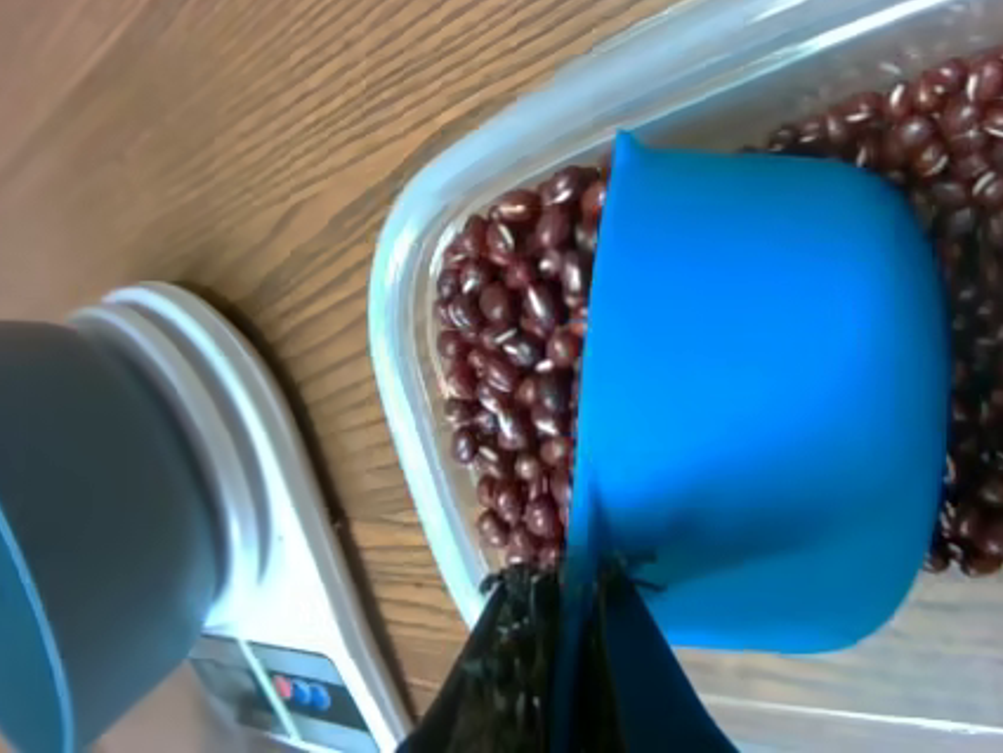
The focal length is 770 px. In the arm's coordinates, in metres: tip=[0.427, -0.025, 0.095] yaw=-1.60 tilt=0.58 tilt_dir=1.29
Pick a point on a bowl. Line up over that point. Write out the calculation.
Bowl: at (29, 492)
Spot straight below the gripper: (824, 366)
Gap right in the picture: about -0.198 m
Gap up in the picture: about -0.049 m
Picture right, in the arm's axes = (cos(yaw), sin(yaw)) = (cos(-1.60), sin(-1.60)) = (-0.029, -1.000)
Picture up, in the arm's axes = (-sin(yaw), cos(yaw)) = (1.000, -0.029)
Move = gap right * picture right + gap up * picture up = -0.198 * (-0.029, -1.000) + (-0.049) * (1.000, -0.029) = (-0.043, 0.199) m
New position = tip + move = (0.427, -0.025) + (-0.043, 0.199) = (0.384, 0.174) m
Length of the move = sqrt((-0.043)^2 + 0.199^2) = 0.204 m
Lined up to begin with (within 0.02 m)? 0.204 >= 0.02, so no
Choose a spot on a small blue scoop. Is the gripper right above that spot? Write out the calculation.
Small blue scoop: at (768, 376)
Spot straight below the gripper: (824, 366)
Gap right in the picture: about 0.013 m (measured parallel to the ground, though from here the point appears left of the landing spot)
Gap up in the picture: about 0.025 m
Picture right, in the arm's axes = (cos(yaw), sin(yaw)) = (cos(-1.60), sin(-1.60)) = (-0.029, -1.000)
Picture up, in the arm's axes = (-sin(yaw), cos(yaw)) = (1.000, -0.029)
Move = gap right * picture right + gap up * picture up = 0.013 * (-0.029, -1.000) + 0.025 * (1.000, -0.029) = (0.025, -0.014) m
New position = tip + move = (0.427, -0.025) + (0.025, -0.014) = (0.452, -0.039) m
Length of the move = sqrt(0.025^2 + (-0.014)^2) = 0.029 m
Lined up (within 0.02 m)? 0.029 >= 0.02, so no
